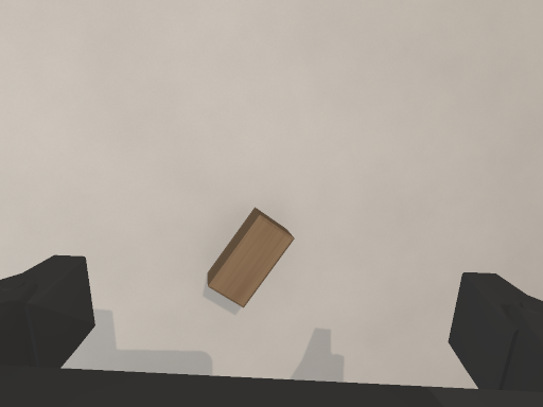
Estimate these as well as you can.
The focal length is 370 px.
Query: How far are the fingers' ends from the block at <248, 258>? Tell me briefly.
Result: Distance from the fingertips to the block at <248, 258>: 0.067m.
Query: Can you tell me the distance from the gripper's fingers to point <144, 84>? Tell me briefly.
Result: Measured at the fingertips, my distance to point <144, 84> is 0.119m.
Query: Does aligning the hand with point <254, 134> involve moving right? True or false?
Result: False
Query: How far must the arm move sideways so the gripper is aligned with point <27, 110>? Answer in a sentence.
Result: Laterally, point <27, 110> lies away from the gripper tips by 0.111m left.
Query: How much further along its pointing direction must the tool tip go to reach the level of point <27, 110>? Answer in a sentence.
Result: For the fingertips to be even with point <27, 110>, the arm must advance 0.071m.
